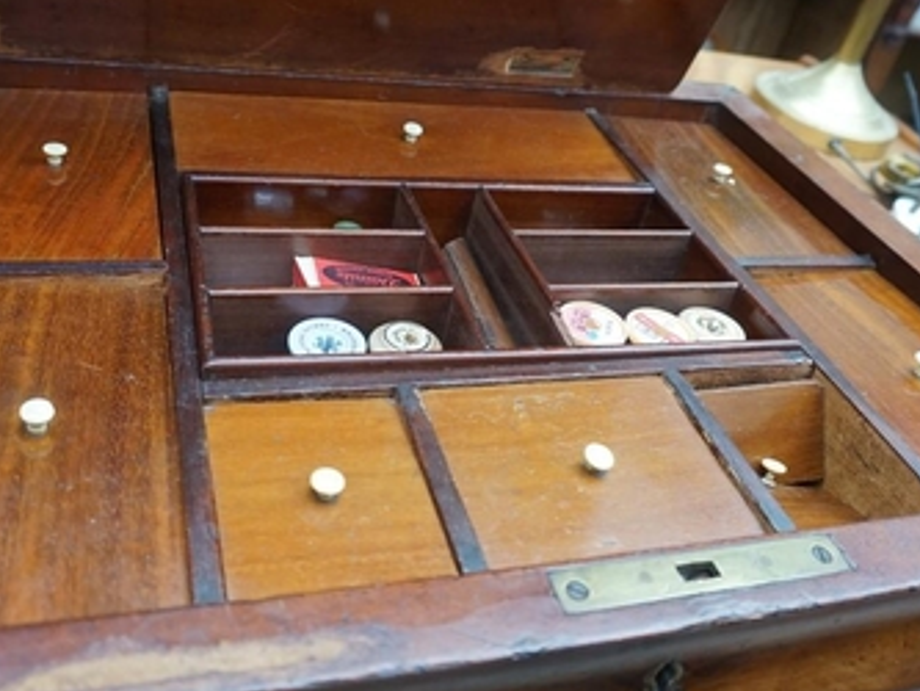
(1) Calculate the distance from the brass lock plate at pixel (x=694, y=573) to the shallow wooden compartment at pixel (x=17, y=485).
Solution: 0.173 m
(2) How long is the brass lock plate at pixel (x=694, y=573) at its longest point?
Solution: 0.075 m
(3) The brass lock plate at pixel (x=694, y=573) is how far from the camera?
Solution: 0.311 m
